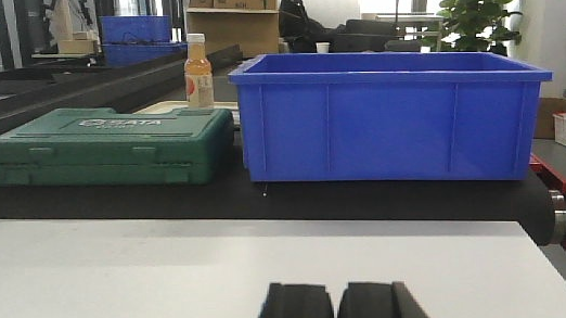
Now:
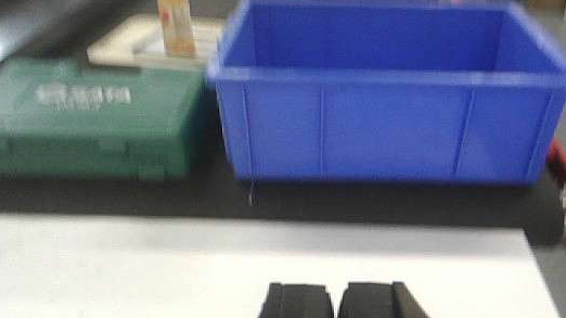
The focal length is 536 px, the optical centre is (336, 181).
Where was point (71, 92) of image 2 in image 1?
[109, 122]
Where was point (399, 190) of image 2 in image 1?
[400, 185]
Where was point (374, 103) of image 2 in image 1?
[373, 100]
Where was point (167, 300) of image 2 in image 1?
[187, 261]
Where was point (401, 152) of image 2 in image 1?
[400, 147]
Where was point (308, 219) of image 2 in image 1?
[317, 212]
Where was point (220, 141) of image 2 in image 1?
[238, 162]
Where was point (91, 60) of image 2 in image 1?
hidden
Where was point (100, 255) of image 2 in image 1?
[126, 237]
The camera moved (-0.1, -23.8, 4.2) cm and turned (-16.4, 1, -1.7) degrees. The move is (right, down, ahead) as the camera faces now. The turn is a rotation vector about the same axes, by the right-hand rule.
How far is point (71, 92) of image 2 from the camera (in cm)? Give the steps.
In image 1: (109, 122)
Lens distortion: small
Without the rotation = (109, 122) rotated by (16.4, -1, 1.7) degrees = (84, -52)
Disparity in y = -52 - 92 = -144 px
Pixels from centre = -52 - 181 = -233 px
Depth = (focal length * move down - pixels from centre * move ahead) / disparity = (536 * (-23.8) - (-233) * 4.2) / (-144) = (-12756.8 - (-978.6)) / (-144) = -11778.2 / (-144) = 81.8 cm
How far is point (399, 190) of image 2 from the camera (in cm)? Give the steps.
In image 1: (400, 185)
Lens distortion: small
Without the rotation = (400, 185) rotated by (16.4, -1, 1.7) degrees = (395, 30)
Disparity in y = 30 - 190 = -160 px
Pixels from centre = 30 - 181 = -151 px
Depth = (focal length * move down - pixels from centre * move ahead) / disparity = (536 * (-23.8) - (-151) * 4.2) / (-160) = (-12756.8 - (-634.2)) / (-160) = -12122.6 / (-160) = 75.8 cm
